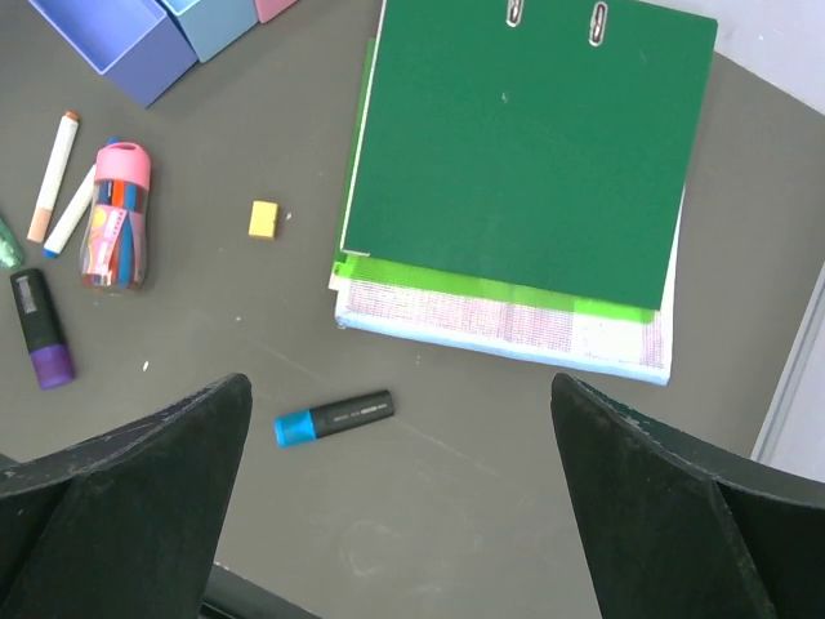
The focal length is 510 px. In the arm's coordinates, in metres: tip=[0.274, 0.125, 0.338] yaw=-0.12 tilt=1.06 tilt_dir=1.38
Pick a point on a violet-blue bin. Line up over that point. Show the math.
Violet-blue bin: pixel (133, 61)
Going straight down, the gripper lands at: (360, 397)
Error right in the image ≈ -0.199 m
Error up in the image ≈ 0.275 m
Image right, in the arm's axes = (cos(yaw), sin(yaw)) = (cos(-0.12), sin(-0.12)) = (0.993, -0.120)
Image up, in the arm's axes = (-sin(yaw), cos(yaw)) = (0.120, 0.993)
Move = error right × image right + error up × image up = -0.199 × (0.993, -0.120) + 0.275 × (0.120, 0.993) = (-0.165, 0.297) m
Goal = tip + move = (0.274, 0.125) + (-0.165, 0.297) = (0.109, 0.422) m
Length of the move = √((-0.165)² + 0.297²) = 0.340 m
Lined up already (within 0.02 m)? 0.340 ≥ 0.02, so no
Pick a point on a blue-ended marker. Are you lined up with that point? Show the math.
Blue-ended marker: pixel (304, 426)
Going straight down, the gripper lands at: (360, 397)
Error right in the image ≈ -0.047 m
Error up in the image ≈ -0.026 m
Image right, in the arm's axes = (cos(yaw), sin(yaw)) = (cos(-0.12), sin(-0.12)) = (0.993, -0.120)
Image up, in the arm's axes = (-sin(yaw), cos(yaw)) = (0.120, 0.993)
Move = error right × image right + error up × image up = -0.047 × (0.993, -0.120) + (-0.026) × (0.120, 0.993) = (-0.050, -0.020) m
Goal = tip + move = (0.274, 0.125) + (-0.050, -0.020) = (0.224, 0.105) m
Length of the move = √((-0.050)² + (-0.020)²) = 0.054 m
Lined up (within 0.02 m)? 0.054 ≥ 0.02, so no
